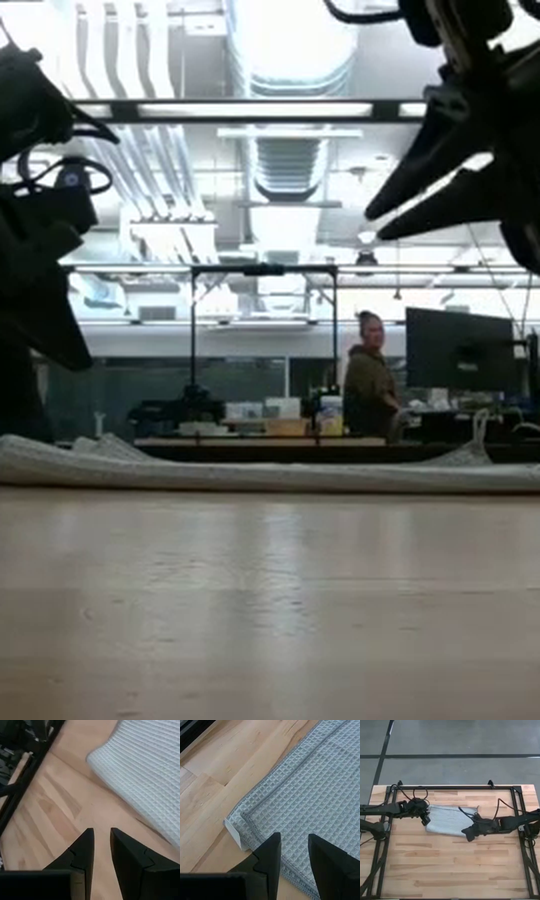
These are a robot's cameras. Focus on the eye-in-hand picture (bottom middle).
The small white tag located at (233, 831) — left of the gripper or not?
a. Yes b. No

a

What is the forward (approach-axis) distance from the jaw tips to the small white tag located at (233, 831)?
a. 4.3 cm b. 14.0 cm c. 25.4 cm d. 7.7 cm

d

